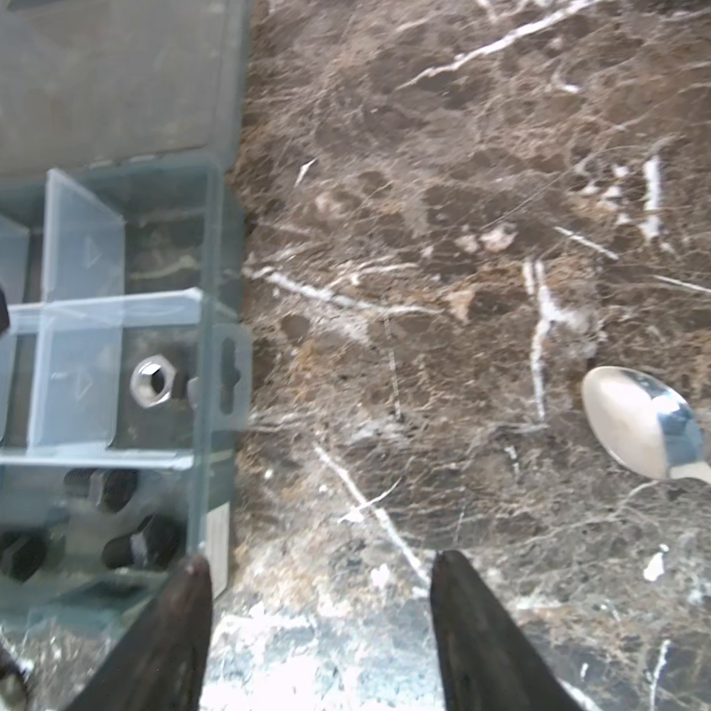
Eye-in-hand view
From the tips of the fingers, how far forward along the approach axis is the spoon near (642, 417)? 8.5cm
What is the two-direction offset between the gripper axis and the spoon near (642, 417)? 13.2cm to the right / 2.9cm down
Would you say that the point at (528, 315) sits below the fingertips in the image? no
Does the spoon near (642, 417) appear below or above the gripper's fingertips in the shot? above
